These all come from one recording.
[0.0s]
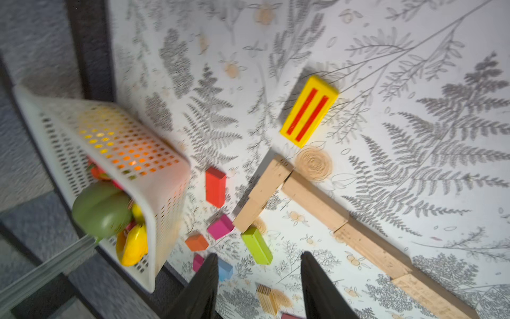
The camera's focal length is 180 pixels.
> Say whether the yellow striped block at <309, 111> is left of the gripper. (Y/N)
N
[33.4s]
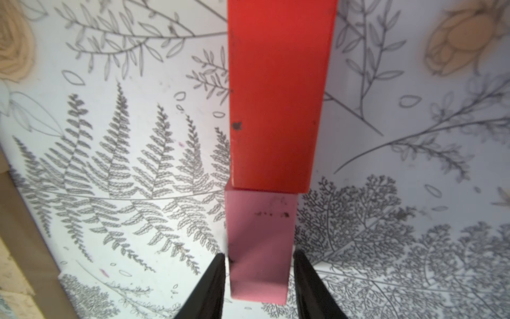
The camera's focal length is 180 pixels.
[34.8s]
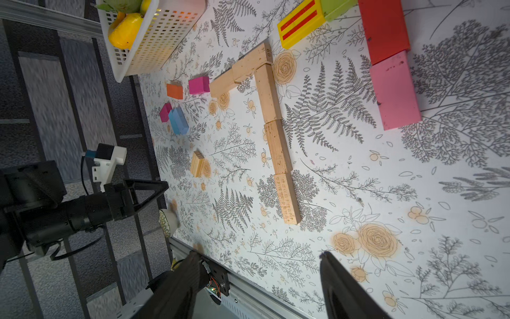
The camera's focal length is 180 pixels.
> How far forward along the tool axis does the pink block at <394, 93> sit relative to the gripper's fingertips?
0.115 meters
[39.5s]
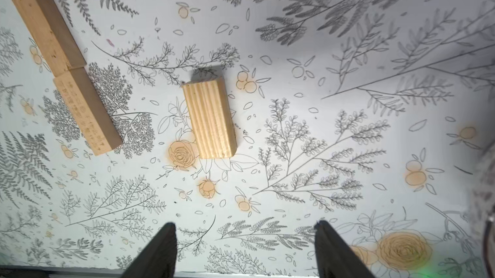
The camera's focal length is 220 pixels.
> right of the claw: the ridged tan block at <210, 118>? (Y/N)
N
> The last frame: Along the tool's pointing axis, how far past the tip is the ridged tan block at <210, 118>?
0.092 meters
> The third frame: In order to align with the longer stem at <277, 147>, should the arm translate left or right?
Right
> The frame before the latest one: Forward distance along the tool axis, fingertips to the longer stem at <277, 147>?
0.186 meters
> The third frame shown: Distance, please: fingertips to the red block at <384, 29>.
0.211 meters
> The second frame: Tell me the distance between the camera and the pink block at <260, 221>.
0.074 meters
